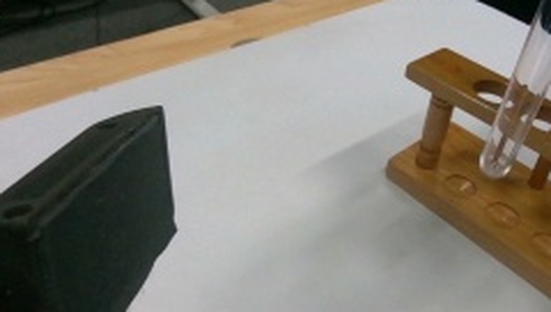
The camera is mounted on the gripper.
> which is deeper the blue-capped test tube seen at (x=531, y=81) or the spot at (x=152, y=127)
The blue-capped test tube seen at (x=531, y=81)
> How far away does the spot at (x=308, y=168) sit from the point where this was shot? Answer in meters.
0.326 m
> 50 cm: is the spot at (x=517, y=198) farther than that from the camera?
No
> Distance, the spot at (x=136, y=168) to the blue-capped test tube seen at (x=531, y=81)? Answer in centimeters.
14.0 cm
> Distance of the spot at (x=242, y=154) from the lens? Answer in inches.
13.3 in
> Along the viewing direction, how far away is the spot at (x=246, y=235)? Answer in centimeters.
28.7 cm
